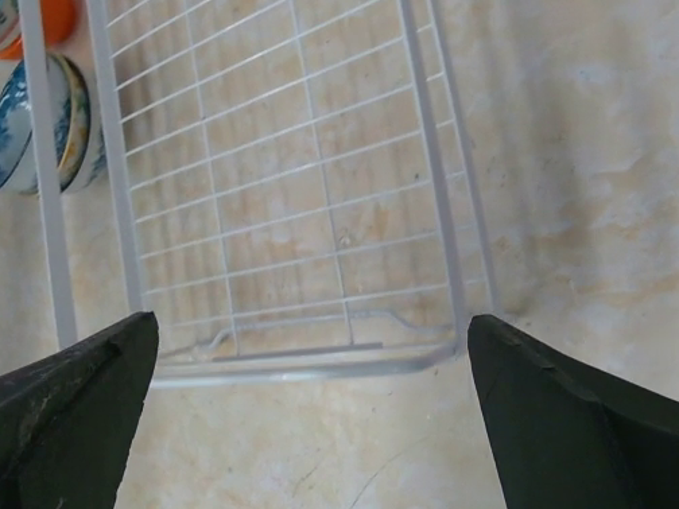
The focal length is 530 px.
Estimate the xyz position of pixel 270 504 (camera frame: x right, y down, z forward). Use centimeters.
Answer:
(-5.0, 18.2, 38.3)

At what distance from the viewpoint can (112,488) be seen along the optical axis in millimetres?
117

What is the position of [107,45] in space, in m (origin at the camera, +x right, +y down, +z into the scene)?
(-0.209, -0.189, 0.464)

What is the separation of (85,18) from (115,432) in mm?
495

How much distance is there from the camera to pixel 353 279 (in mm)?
346

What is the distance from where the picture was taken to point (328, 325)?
35.6 centimetres

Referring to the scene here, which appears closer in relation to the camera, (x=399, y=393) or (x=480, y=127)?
(x=480, y=127)

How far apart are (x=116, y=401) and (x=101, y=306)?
1.311 ft

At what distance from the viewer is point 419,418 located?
0.323 metres

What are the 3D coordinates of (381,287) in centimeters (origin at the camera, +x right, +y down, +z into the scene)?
(2.7, 2.1, 33.5)

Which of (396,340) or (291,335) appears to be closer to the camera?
(396,340)

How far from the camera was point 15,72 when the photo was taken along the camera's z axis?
1.421ft

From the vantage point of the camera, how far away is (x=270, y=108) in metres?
0.378

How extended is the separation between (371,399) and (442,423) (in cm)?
4.8

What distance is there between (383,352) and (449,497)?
0.093 metres

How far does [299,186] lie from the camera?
1.201 ft

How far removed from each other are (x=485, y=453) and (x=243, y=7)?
348mm

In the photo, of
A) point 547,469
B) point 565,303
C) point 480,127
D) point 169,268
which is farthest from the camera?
point 169,268

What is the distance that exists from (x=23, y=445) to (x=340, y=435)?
0.951 feet

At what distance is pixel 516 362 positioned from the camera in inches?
4.54

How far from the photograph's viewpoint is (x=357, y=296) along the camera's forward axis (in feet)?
1.124

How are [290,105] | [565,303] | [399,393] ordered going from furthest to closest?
[290,105] → [399,393] → [565,303]

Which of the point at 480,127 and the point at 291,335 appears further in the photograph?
the point at 291,335
